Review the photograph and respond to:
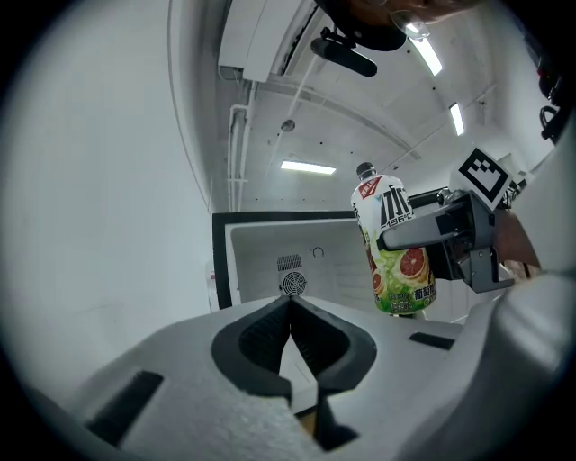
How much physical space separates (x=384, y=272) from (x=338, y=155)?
385.2 cm

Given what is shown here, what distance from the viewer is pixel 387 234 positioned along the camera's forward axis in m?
0.133

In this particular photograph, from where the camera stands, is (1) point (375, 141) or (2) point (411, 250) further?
(1) point (375, 141)

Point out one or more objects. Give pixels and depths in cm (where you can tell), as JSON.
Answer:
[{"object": "bottle", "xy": [396, 253], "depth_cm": 13.3}, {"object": "fridge", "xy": [297, 257]}]

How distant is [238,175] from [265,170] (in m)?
1.430

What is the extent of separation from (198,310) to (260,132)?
2884mm

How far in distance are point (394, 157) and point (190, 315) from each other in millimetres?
5612

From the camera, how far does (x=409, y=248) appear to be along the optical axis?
0.398 feet

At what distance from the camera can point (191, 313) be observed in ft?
2.846

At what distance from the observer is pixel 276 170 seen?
343.1 centimetres

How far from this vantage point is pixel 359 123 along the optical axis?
2.072m

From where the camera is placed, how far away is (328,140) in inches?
106.02

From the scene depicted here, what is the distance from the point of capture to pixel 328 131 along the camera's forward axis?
7.940 ft

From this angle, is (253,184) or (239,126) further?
(253,184)

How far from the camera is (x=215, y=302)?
142.2 centimetres

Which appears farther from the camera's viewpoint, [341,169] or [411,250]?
[341,169]

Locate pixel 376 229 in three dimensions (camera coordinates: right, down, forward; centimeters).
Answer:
(11.1, -0.1, 15.6)

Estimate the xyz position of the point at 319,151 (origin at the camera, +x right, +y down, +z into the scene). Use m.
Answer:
(0.731, -1.908, 3.013)
